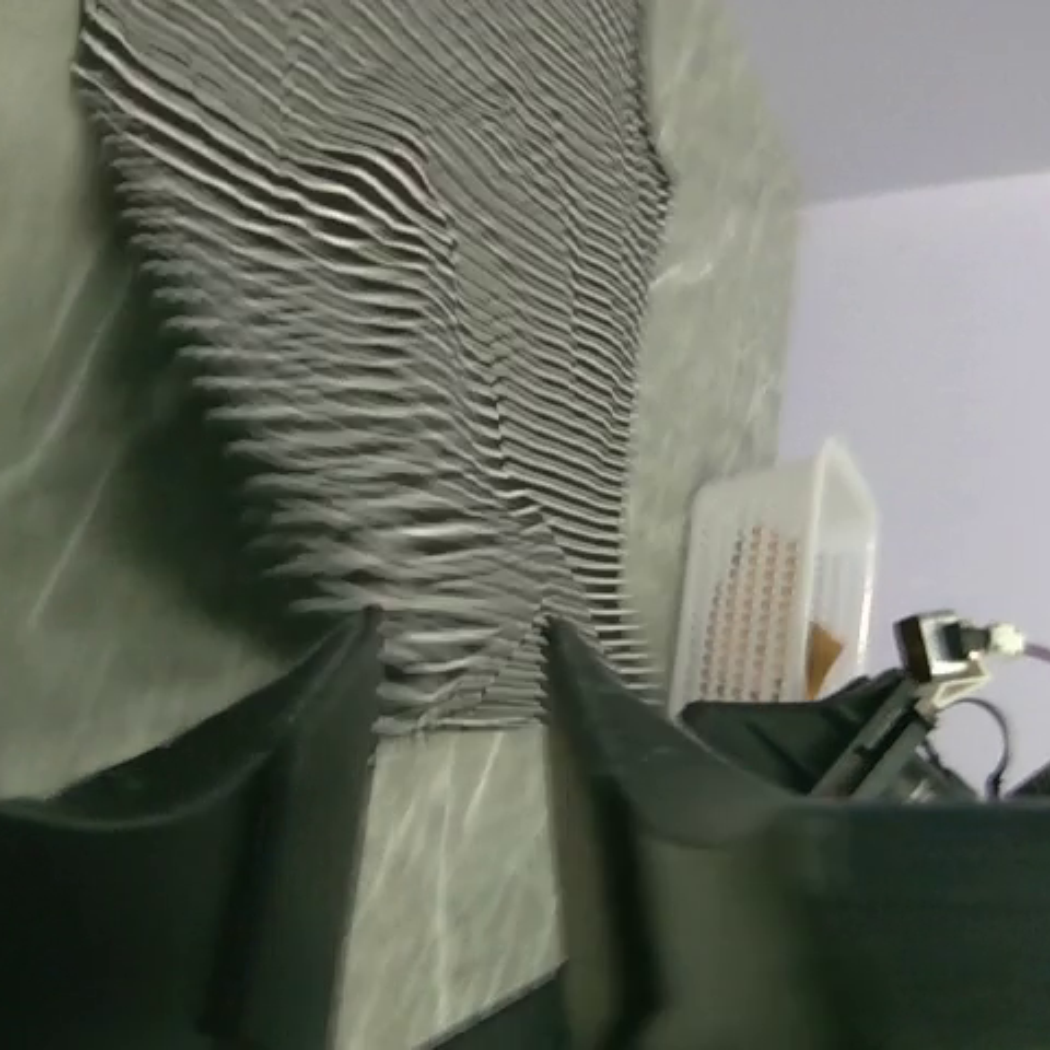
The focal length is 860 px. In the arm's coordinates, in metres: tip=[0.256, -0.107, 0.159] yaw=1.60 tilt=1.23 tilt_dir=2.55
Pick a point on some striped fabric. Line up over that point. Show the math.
Striped fabric: at (471, 283)
Going straight down, the gripper lands at: (7, 588)
Error right in the image ≈ 0.208 m
Error up in the image ≈ 0.130 m
Image right, in the arm's axes = (cos(yaw), sin(yaw)) = (cos(1.60), sin(1.60)) = (-0.029, 1.000)
Image up, in the arm's axes = (-sin(yaw), cos(yaw)) = (-1.000, -0.029)
Move = error right * image right + error up * image up = 0.208 * (-0.029, 1.000) + 0.130 * (-1.000, -0.029) = (-0.136, 0.204) m
Target = tip + move = (0.256, -0.107) + (-0.136, 0.204) = (0.120, 0.097) m
Distance to move = sqrt((-0.136)^2 + 0.204^2) = 0.245 m
Already lined up (within 0.02 m)? 0.245 >= 0.02, so no
